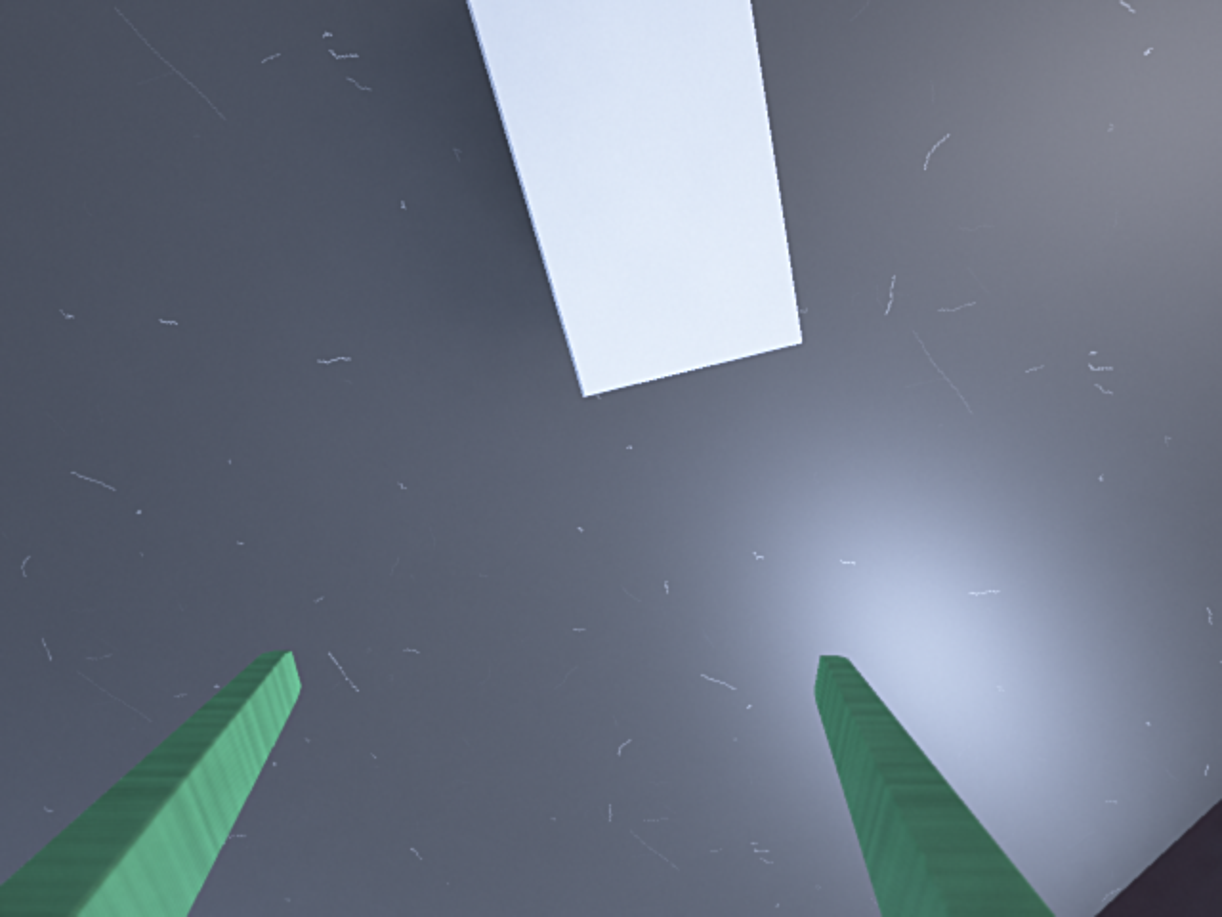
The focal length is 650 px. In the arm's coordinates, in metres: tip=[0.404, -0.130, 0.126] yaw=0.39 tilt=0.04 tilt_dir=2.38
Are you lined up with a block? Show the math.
Block: pixel (646, 178)
Going straight down, the gripper lands at: (599, 382)
Gap right in the picture ~ 0.015 m
Gap up in the picture ~ 0.073 m
Picture right, in the arm's axes = (cos(yaw), sin(yaw)) = (cos(0.39), sin(0.39)) = (0.925, 0.380)
Picture up, in the arm's axes = (-sin(yaw), cos(yaw)) = (-0.380, 0.925)
Move = gap right * picture right + gap up * picture up = 0.015 * (0.925, 0.380) + 0.073 * (-0.380, 0.925) = (-0.014, 0.073) m
Target = tip + move = (0.404, -0.130) + (-0.014, 0.073) = (0.390, -0.057) m
Distance to move = sqrt((-0.014)**2 + 0.073**2) = 0.074 m
Lined up (within 0.02 m)? 0.074 >= 0.02, so no
